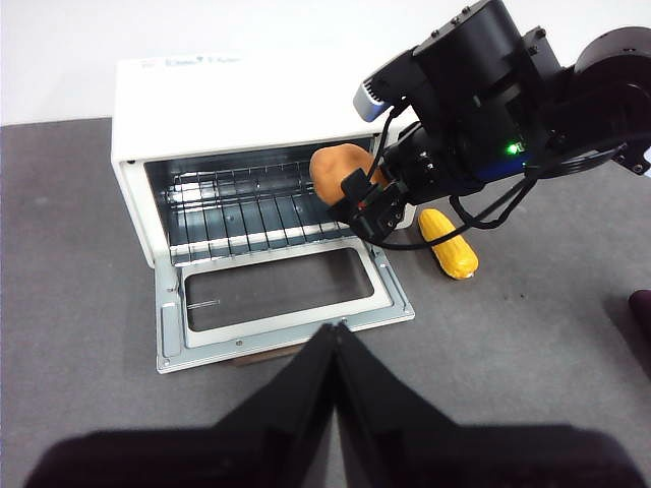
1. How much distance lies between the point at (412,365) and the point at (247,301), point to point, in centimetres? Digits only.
22.0
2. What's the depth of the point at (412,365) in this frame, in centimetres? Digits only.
54.7
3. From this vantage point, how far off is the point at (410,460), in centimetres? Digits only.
5.2
